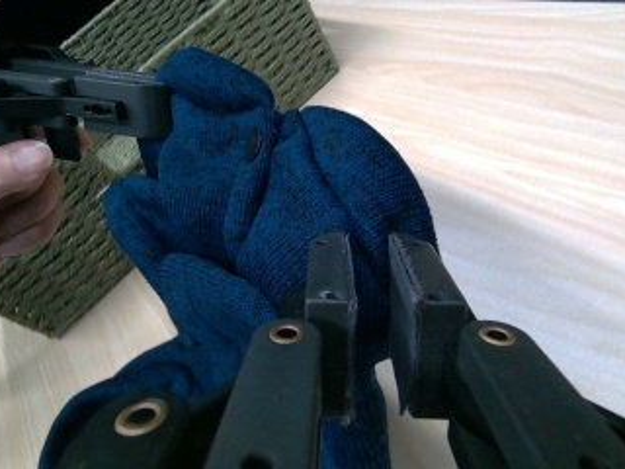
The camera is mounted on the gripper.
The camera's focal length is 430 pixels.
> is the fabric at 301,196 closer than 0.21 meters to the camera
Yes.
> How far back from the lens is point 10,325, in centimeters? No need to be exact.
44 centimeters.
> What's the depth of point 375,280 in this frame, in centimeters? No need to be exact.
11 centimeters.
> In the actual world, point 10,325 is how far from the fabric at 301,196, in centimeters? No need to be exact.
46 centimeters.
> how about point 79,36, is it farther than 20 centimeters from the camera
Yes.
